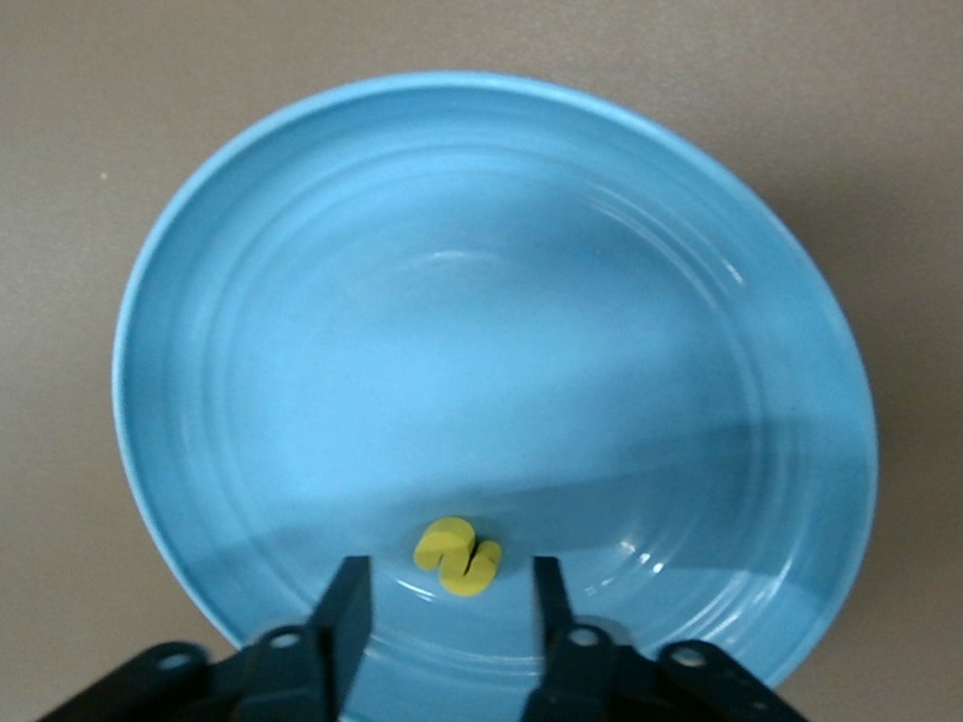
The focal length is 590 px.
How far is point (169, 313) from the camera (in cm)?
15.7
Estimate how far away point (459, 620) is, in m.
0.185
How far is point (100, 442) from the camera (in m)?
0.199
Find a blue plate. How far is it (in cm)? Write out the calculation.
Position in the image: (476, 297)
Opposite edges: (121, 443), (851, 342)
Apparent span = √((851 - 121)² + (443 - 342)²) = 737 px
True span ≈ 18.7 cm
Depth = focal length × true span / apparent span = 590 × 18.7 / 737 = 15.0 cm
